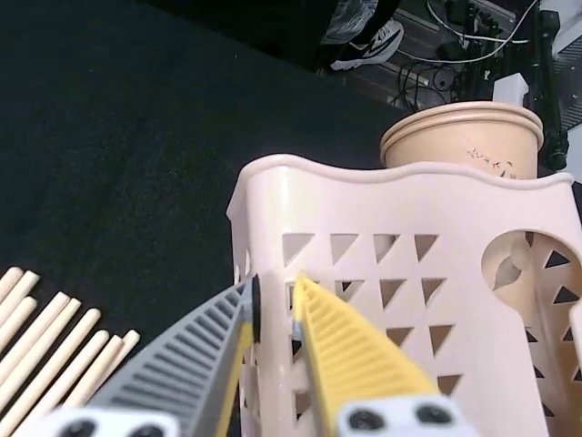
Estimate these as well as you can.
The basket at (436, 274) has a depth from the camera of 5.0 inches.
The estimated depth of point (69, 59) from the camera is 8.4 inches.
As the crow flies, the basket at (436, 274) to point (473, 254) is 0.6 inches.
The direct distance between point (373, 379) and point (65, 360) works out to 5.2 inches.
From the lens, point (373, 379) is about 3.5 inches away.
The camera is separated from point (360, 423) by 3.0 inches.
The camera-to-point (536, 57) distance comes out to 50.1 inches.
